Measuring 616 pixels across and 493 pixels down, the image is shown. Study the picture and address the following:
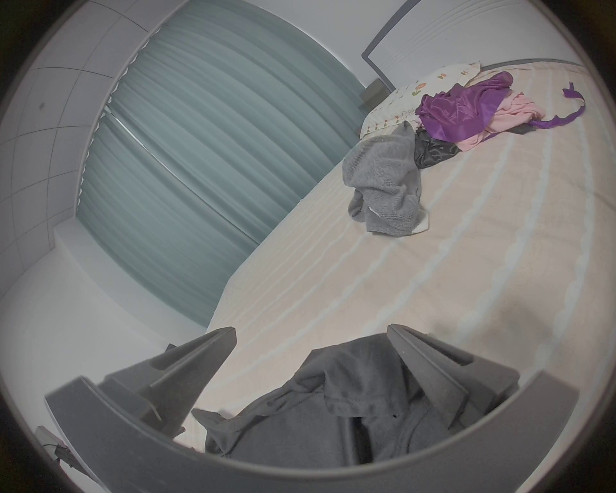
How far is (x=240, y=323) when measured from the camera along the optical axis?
0.50 meters

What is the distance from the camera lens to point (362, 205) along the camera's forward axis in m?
0.37

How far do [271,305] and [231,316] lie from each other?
0.33 meters

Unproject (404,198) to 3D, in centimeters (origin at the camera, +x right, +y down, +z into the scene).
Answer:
(13.9, -6.9, 21.2)

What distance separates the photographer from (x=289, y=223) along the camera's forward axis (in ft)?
3.02

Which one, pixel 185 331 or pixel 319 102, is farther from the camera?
pixel 185 331

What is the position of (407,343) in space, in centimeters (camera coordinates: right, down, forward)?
(4.9, 4.8, 6.7)

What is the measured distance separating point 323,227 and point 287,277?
0.18 meters

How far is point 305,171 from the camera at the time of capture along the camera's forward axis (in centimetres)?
131.9

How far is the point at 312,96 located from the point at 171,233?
5.964ft

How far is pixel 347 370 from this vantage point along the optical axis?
0.14 metres

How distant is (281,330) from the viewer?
1.033 feet

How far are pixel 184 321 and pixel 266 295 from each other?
2.26 m

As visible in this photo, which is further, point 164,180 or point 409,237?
point 164,180

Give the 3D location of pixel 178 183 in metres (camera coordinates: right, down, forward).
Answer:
(-1.168, -0.571, 1.218)

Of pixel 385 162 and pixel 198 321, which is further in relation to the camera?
pixel 198 321

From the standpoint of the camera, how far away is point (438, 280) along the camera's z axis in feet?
0.51

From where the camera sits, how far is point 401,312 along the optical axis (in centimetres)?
16.7

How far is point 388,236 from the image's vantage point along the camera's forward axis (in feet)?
0.86

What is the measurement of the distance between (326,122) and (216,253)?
1585 mm

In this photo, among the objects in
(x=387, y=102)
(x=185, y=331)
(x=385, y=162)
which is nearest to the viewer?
(x=385, y=162)

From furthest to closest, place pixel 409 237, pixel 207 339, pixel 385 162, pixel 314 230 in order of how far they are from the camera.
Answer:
pixel 314 230, pixel 385 162, pixel 409 237, pixel 207 339

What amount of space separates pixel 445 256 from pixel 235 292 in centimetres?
90.0
